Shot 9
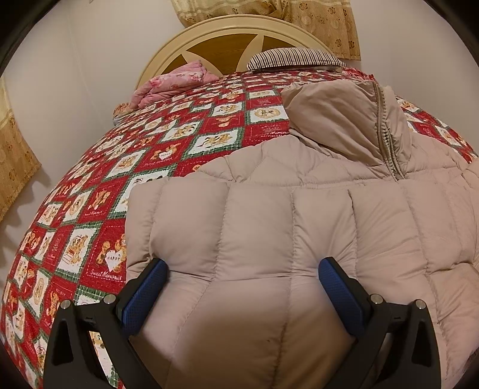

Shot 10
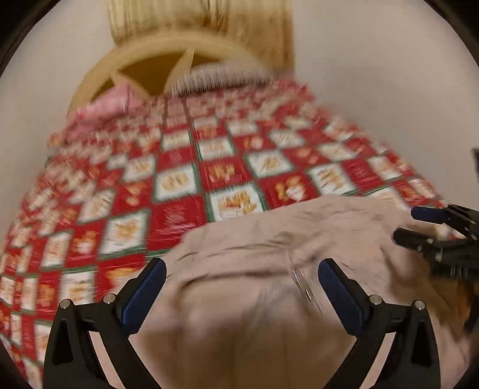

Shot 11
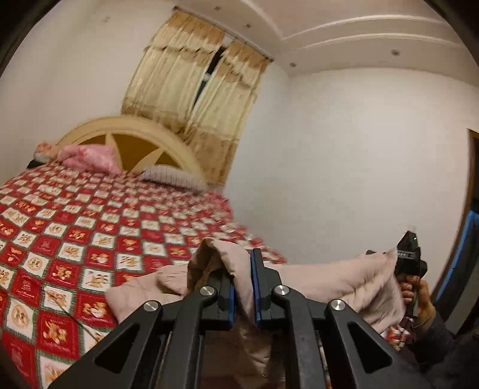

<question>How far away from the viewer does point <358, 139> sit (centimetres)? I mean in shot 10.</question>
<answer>44.3cm</answer>
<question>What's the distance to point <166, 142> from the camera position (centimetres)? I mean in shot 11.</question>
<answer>169.3cm</answer>
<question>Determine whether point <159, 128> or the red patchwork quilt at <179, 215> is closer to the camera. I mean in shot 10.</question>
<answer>the red patchwork quilt at <179, 215></answer>
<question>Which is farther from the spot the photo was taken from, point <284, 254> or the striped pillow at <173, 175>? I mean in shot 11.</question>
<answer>point <284, 254></answer>
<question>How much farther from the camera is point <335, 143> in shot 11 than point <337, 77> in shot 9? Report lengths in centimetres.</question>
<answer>90.8cm</answer>
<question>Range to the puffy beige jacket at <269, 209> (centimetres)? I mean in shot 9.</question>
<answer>11.3cm</answer>
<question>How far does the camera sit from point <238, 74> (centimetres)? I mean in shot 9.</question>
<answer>97.5cm</answer>
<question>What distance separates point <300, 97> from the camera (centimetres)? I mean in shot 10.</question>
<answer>78.9cm</answer>
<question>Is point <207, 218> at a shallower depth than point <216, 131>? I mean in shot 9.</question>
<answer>yep</answer>
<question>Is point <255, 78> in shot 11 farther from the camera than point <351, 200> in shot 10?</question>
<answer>yep</answer>
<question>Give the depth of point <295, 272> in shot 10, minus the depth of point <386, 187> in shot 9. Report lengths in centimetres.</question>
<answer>6.3cm</answer>
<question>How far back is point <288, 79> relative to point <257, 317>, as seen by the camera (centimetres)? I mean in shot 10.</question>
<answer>114.5cm</answer>
